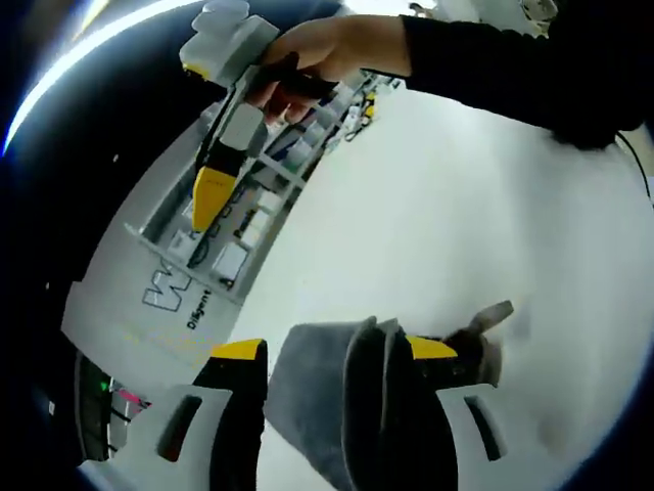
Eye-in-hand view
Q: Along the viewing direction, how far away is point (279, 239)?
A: Somewhere near 1010 mm.
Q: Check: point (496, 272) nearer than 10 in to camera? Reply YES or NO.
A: YES
